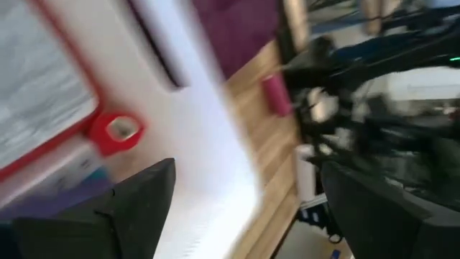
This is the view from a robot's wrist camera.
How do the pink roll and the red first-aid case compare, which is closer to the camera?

The red first-aid case.

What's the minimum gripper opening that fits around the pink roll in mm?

51 mm.

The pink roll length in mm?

106 mm.

